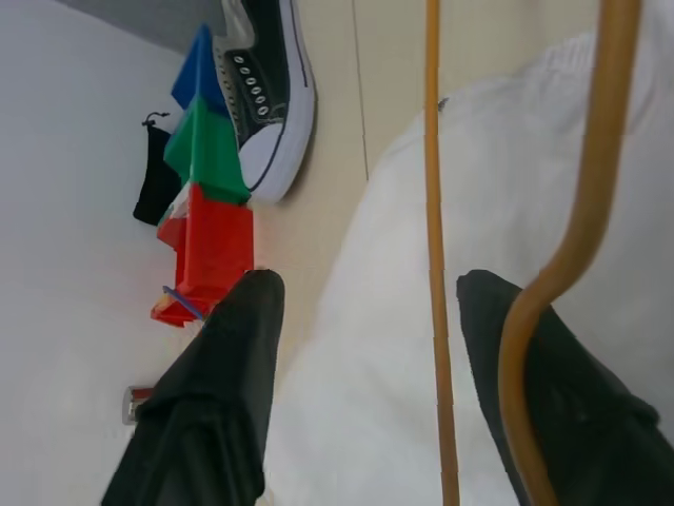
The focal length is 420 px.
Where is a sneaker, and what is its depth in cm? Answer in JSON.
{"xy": [265, 79], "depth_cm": 41.1}
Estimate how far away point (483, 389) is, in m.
0.079
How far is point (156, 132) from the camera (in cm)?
62.5
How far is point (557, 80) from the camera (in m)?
0.189
